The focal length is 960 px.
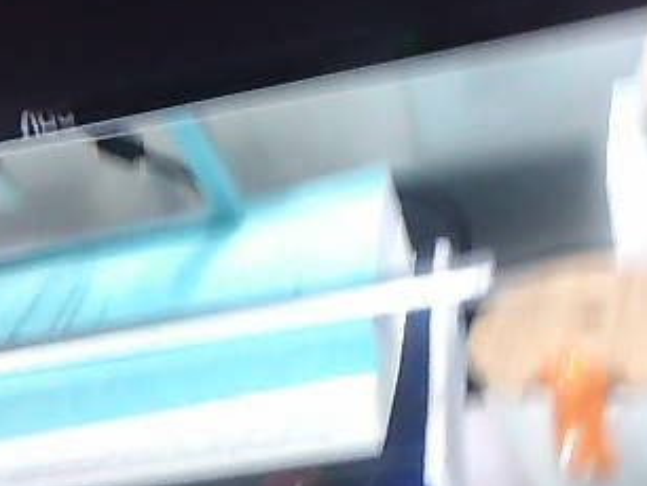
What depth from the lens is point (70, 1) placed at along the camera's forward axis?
421 millimetres

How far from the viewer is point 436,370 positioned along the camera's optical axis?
0.434 meters

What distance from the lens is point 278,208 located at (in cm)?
53.7

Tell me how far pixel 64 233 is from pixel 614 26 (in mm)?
351

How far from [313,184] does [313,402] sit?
20.1 cm

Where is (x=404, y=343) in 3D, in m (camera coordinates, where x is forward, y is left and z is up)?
(0.458, -0.039, -0.048)

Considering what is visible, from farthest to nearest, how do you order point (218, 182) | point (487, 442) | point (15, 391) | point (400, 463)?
point (218, 182) → point (487, 442) → point (15, 391) → point (400, 463)

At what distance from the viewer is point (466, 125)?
596 mm

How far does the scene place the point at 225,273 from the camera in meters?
0.465

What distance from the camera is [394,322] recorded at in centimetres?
43.8

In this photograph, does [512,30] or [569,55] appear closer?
[512,30]

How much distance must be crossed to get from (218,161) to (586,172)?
23.9 centimetres

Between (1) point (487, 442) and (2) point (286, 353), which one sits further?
(1) point (487, 442)

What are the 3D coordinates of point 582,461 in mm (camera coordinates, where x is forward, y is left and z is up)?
(330, -91, -77)

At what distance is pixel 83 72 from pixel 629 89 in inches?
9.44

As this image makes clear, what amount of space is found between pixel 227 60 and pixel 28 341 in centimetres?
14.8

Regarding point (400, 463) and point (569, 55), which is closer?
point (400, 463)

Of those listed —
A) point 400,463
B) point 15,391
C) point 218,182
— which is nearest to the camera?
point 400,463

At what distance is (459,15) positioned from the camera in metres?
0.408

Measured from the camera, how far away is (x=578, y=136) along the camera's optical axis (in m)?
0.589

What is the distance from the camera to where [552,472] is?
35.9 cm

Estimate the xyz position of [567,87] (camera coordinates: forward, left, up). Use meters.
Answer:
(0.579, -0.149, 0.096)

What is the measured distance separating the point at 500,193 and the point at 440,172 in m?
0.041
